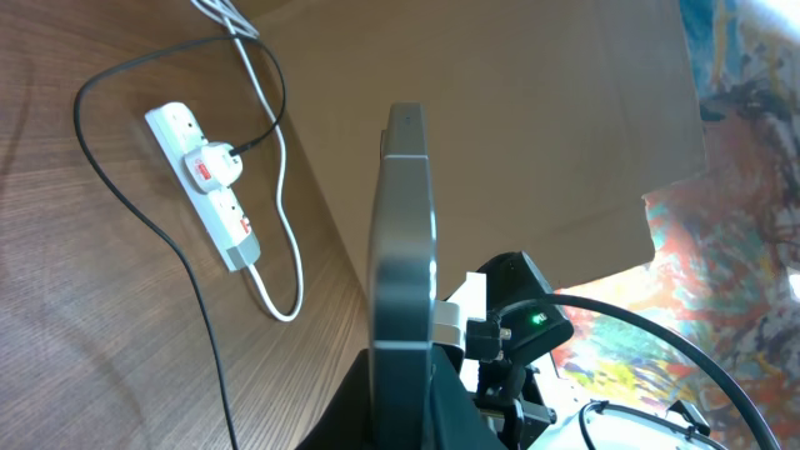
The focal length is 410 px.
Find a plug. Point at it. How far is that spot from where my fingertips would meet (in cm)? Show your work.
Where the fingertips would meet: pixel (397, 369), depth: about 9.5 cm
Plug: pixel (213, 166), depth: about 43.1 cm
Ahead = object depth - fingertip depth = 43.1 - 9.5 = 33.6 cm
Right of the fingertips: about -20.0 cm
Down from the fingertips: about -9.7 cm
Total distance = sqrt(ahead^2 + right^2 + down^2) = sqrt(33.6^2 + (-20.0)^2 + (-9.7)^2) = 40.3 cm
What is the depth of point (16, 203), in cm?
28.1
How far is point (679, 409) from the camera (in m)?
0.385
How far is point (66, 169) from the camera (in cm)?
32.4
